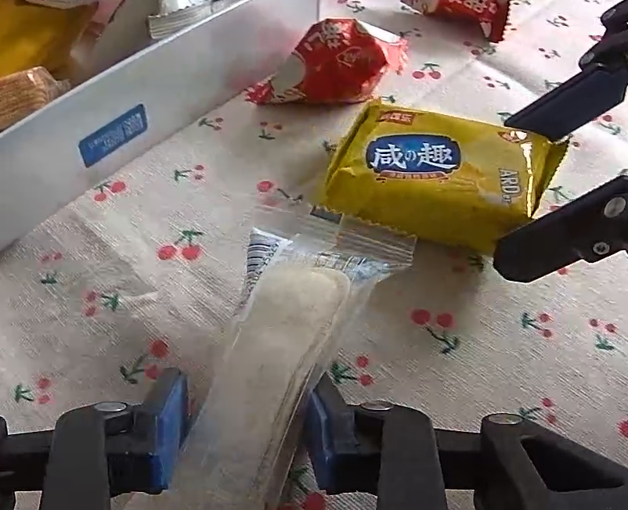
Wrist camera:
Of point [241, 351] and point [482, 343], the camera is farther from point [482, 343].
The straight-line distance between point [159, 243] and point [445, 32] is 203 mm.
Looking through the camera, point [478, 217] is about 190 mm away.
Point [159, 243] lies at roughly 208 mm from the camera.
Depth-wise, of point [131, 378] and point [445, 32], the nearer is point [131, 378].
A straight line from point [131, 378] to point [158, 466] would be 87 mm long.
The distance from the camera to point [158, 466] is 98 mm.
